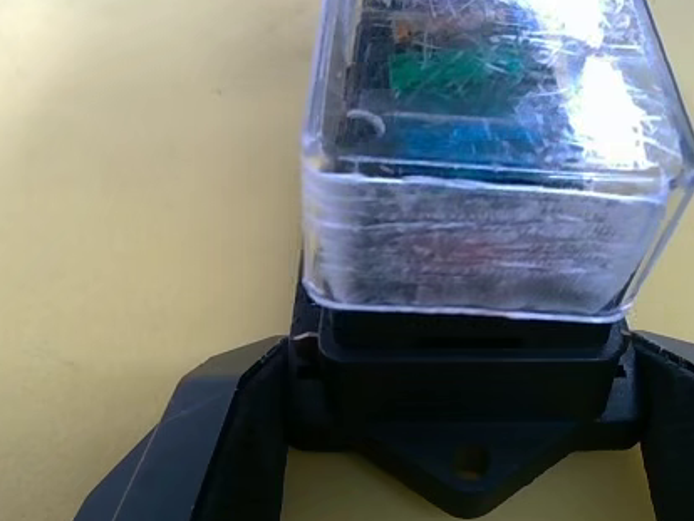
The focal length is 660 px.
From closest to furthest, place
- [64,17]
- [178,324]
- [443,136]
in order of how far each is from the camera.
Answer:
[443,136]
[178,324]
[64,17]

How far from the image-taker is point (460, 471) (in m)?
0.085

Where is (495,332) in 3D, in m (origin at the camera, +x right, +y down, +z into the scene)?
(0.018, 0.009, 0.080)

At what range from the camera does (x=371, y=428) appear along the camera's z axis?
0.287 feet

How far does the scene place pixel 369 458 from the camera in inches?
3.66

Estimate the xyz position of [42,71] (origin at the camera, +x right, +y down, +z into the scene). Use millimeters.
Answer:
(-78, -48, 178)

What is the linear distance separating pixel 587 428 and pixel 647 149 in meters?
0.039

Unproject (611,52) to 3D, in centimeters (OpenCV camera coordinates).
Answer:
(3.2, -2.6, 8.0)

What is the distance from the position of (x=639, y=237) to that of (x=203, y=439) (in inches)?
2.00

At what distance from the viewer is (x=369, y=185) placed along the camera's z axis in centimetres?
6.8

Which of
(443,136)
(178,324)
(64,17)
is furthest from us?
(64,17)

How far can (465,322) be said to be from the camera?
0.259 feet

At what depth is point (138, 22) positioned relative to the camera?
0.646ft

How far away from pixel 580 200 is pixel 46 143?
5.07 inches

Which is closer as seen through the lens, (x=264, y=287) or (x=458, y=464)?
(x=458, y=464)

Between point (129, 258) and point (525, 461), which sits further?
point (129, 258)

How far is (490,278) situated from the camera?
0.075m

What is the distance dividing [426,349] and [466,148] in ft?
0.086

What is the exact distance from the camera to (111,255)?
129 mm

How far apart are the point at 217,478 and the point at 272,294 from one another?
6.1cm

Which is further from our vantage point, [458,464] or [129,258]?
[129,258]

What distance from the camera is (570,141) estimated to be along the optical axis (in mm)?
70

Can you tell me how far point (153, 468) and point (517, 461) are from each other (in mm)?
45
